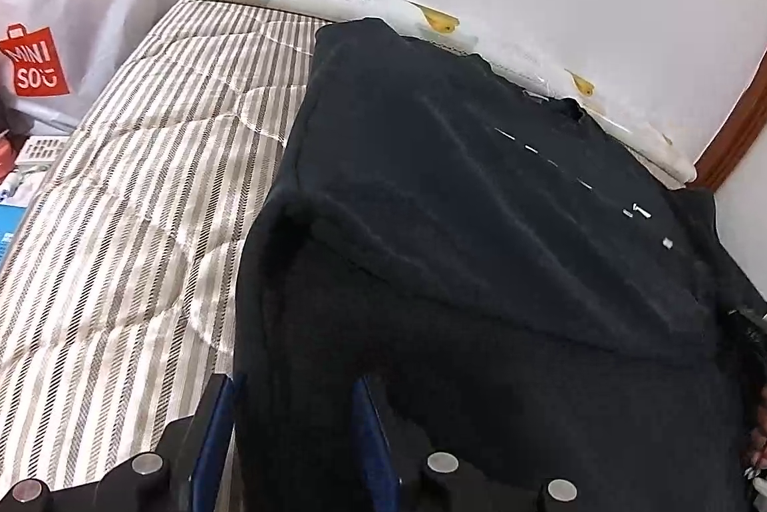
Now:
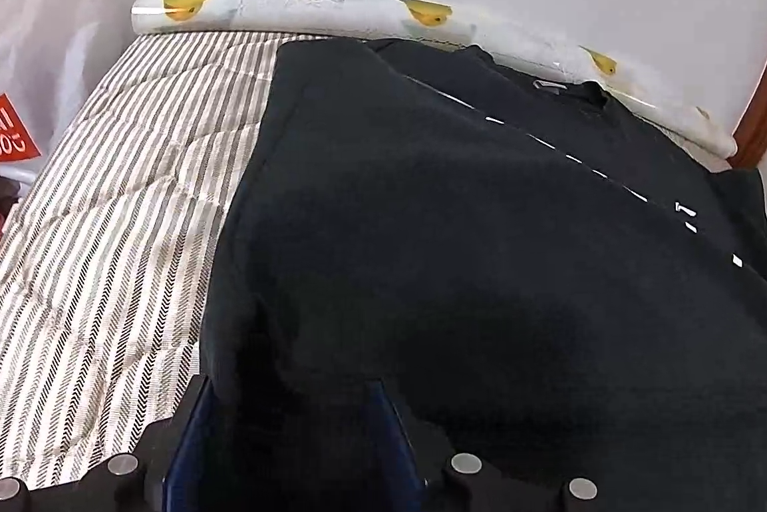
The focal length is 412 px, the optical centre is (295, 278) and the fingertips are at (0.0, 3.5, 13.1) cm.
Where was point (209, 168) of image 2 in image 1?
[268, 112]
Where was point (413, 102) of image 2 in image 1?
[434, 90]
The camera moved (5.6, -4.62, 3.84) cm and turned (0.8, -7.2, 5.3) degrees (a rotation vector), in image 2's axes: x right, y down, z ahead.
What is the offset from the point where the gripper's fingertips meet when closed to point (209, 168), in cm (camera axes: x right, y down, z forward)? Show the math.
Same point in image 1: (268, 112)
Lens distortion: small
Corrected for the turn = (268, 112) rotated by (-0.8, 7.2, -5.3) degrees = (305, 120)
Shift in x = 305 - 209 = 96 px
Pixels from centre = 305 - 295 = 10 px
Depth = (focal length · move right - pixels from centre · move ahead) / shift = (412 · 5.6 - 10 · 3.84) / 96 = (2307.2 - 38.4) / 96 = 2268.8 / 96 = 23.6 cm
Right of the camera ≈ -5.1 cm
Down from the camera ≈ -6.5 cm
From the fingertips = (right, down, depth) - fingertips = (-5.1, -6.5, 23.6) - (0.0, 3.5, 13.1) = (-5.1, -10.0, 10.5) cm
Between the fingers? no
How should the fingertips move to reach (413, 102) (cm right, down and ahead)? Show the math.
Same point in image 1: (434, 90)
Lens distortion: too large to triangulate
Depth ≈ 24.1 cm
Right of the camera ≈ 7.6 cm
Down from the camera ≈ -11.3 cm
From the fingertips = (right, down, depth) - fingertips = (7.6, -11.3, 24.1) - (0.0, 3.5, 13.1) = (7.6, -14.8, 11.0) cm
Between the fingers? no
